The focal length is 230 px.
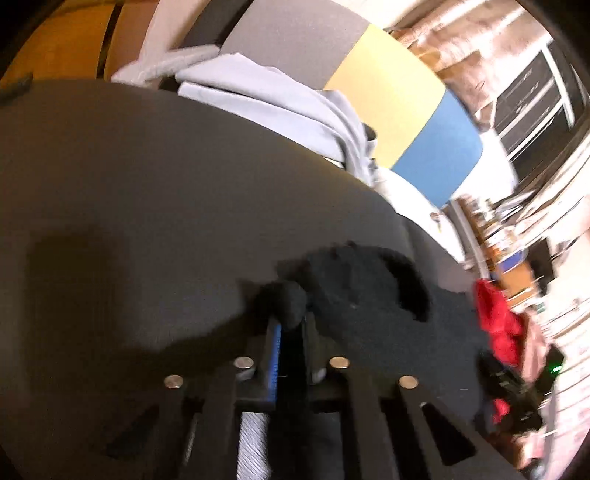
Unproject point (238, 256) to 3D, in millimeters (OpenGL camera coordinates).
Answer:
(-34, 1, -148)

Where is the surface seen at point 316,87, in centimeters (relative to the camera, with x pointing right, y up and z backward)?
(8.7, 55.5, -59.5)

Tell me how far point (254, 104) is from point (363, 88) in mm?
440

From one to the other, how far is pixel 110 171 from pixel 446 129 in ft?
3.431

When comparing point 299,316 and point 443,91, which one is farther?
point 443,91

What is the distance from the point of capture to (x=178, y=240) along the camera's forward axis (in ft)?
0.430

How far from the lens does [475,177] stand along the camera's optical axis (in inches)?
41.30

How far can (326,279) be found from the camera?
0.546 feet

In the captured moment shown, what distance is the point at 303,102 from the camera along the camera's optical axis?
0.472 meters

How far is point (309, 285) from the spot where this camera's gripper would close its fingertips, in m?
0.033

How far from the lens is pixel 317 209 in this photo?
0.714 feet

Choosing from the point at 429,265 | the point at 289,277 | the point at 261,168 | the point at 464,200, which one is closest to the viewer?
the point at 289,277

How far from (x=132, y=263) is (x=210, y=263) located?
0.049 metres

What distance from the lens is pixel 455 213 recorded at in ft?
2.832

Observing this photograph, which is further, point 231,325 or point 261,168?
point 261,168

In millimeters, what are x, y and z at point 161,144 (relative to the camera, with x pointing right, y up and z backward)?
(-115, 100, -162)

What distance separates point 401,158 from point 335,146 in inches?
16.69

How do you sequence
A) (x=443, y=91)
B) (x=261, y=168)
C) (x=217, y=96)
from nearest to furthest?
1. (x=261, y=168)
2. (x=217, y=96)
3. (x=443, y=91)

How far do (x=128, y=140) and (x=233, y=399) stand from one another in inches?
8.39

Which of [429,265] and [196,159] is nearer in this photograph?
[196,159]

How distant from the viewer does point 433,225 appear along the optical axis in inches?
25.86

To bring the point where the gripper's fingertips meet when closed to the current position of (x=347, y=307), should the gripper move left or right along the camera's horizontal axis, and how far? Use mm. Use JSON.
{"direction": "right", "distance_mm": 42}

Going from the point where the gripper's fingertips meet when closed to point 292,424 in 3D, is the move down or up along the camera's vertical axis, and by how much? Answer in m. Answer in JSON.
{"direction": "down", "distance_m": 0.059}

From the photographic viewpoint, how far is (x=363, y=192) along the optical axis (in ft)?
0.962

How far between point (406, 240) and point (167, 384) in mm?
318

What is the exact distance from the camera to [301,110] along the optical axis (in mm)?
462

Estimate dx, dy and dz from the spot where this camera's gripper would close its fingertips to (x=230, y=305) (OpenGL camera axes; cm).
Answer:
(-3.4, 0.7, 0.2)
